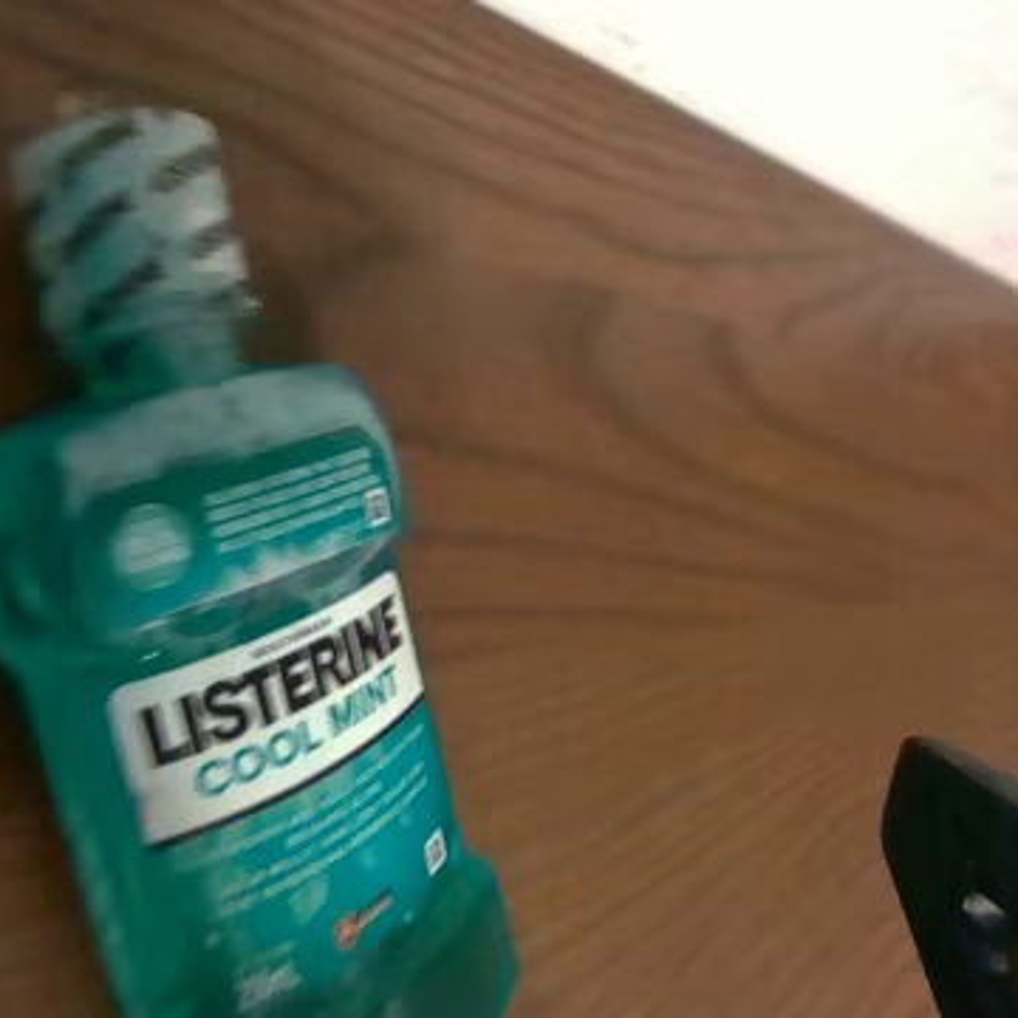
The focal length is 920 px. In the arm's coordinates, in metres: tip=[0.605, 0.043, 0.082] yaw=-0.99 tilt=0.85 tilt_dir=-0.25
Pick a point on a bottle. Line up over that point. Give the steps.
Bottle: pixel (185, 513)
Spot straight below the gripper: (198, 779)
Gap right in the image ≈ -0.006 m
Gap up in the image ≈ 0.037 m
Image right, in the arm's axes = (cos(yaw), sin(yaw)) = (cos(-0.99), sin(-0.99)) = (0.549, -0.836)
Image up, in the arm's axes = (-sin(yaw), cos(yaw)) = (0.836, 0.549)
Move = gap right × image right + gap up × image up = -0.006 × (0.549, -0.836) + 0.037 × (0.836, 0.549) = (0.028, 0.025) m
Target = tip + move = (0.605, 0.043) + (0.028, 0.025) = (0.633, 0.068) m
Distance to move = √(0.028² + 0.025²) = 0.038 m
Lined up to begin with (within 0.02 m)? 0.038 ≥ 0.02, so no
